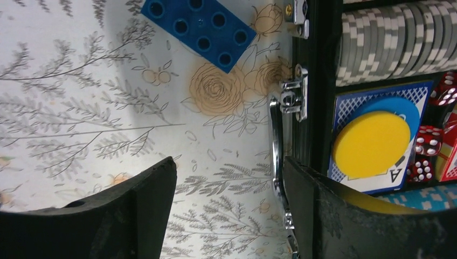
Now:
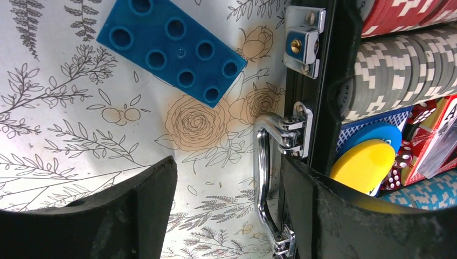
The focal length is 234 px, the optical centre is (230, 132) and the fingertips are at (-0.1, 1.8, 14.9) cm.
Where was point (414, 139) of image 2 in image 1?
[445, 125]
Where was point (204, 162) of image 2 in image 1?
[222, 128]
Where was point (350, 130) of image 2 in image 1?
[356, 101]
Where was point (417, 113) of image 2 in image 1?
[441, 92]
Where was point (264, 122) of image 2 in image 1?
[273, 89]
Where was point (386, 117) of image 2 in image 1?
[399, 91]
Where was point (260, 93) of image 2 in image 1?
[272, 66]
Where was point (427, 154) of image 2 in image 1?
out of view
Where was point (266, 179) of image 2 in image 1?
[280, 157]
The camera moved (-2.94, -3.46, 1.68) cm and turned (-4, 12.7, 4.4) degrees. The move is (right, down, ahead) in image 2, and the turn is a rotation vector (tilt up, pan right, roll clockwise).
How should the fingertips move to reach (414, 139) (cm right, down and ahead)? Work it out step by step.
Match in image 1: (445, 125)
Lens distortion: small
Corrected for the turn = (445, 125) rotated by (4, -12.7, -4.4) degrees = (364, 99)
Shift in x = 364 − 414 = -50 px
Pixels from centre = 364 − 230 = 134 px
Depth = (focal length × move right − pixels from centre × move ahead) ÷ shift = (234 × (-2.94) − 134 × 1.68) ÷ (-50) = (-687.96 − 225.12) ÷ (-50) = -913.08 ÷ (-50) = 18.3 cm
Right of the camera ≈ 14.6 cm
Down from the camera ≈ 0.6 cm
Offset = (right, down, depth) − fingertips = (14.6, 0.6, 18.3) − (-0.1, 1.8, 14.9) = (14.7, -1.2, 3.4) cm
Between the fingers? no
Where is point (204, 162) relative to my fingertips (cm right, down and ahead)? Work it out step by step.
Match in image 1: (222, 128)
Lens distortion: small
Corrected for the turn = (222, 128) rotated by (4, -12.7, -4.4) degrees = (168, 114)
Shift in y = 114 − 162 = -48 px
Pixels from centre = 114 − 132 = -18 px
Depth = (focal length × move down − pixels from centre × move ahead) ÷ shift = (234 × (-3.46) − (-18) × 1.68) ÷ (-48) = (-809.64 − (-30.24)) ÷ (-48) = -779.4 ÷ (-48) = 16.2 cm
Right of the camera = (x − centre x) × depth ÷ focal length = (204 − 230) × 16.2 ÷ 234 = -1.8 cm
Down from the camera = (y − centre y) × depth ÷ focal length = (162 − 132) × 16.2 ÷ 234 = 2.1 cm
Offset = (right, down, depth) − fingertips = (-1.8, 2.1, 16.2) − (-0.1, 1.8, 14.9) = (-1.7, 0.3, 1.3) cm
Between the fingers? maybe
